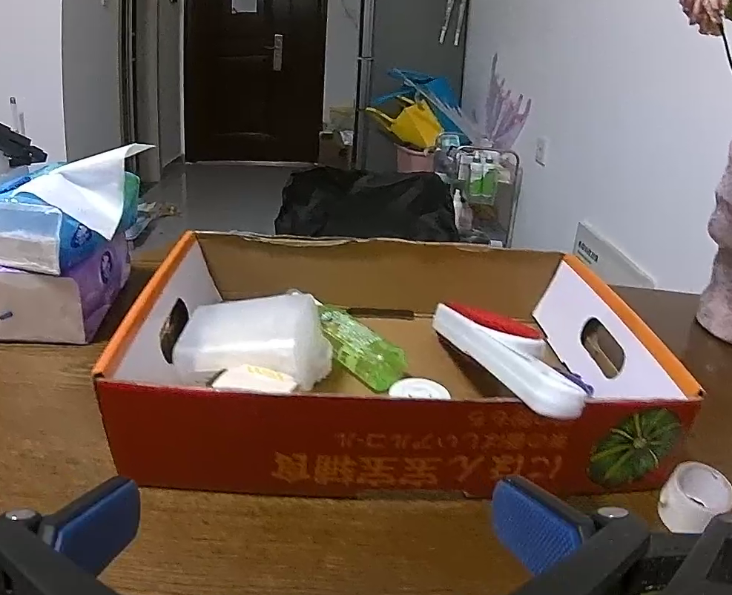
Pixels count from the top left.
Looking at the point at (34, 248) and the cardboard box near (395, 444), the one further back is the point at (34, 248).
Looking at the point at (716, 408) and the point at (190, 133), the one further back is the point at (190, 133).
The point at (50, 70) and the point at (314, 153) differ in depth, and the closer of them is the point at (50, 70).
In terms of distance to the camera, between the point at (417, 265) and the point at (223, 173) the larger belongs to the point at (223, 173).
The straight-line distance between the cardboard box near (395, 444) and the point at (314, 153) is 4.52 metres.
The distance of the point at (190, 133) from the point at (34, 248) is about 4.44 metres.
